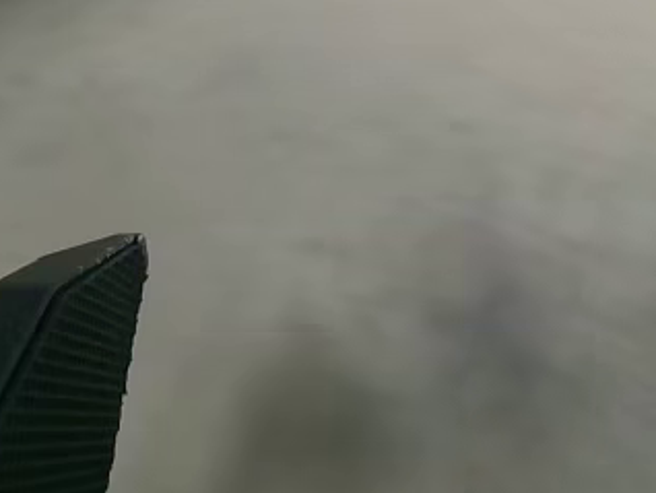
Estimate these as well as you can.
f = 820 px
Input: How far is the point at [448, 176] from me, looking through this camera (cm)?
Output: 15.2 cm.
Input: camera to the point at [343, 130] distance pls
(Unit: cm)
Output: 16.1 cm.
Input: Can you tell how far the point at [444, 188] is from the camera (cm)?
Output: 15.0 cm.
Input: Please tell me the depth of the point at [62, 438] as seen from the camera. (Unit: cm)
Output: 7.4 cm.
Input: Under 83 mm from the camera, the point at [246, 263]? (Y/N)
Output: N.
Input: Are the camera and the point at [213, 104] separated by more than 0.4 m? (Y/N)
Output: N.
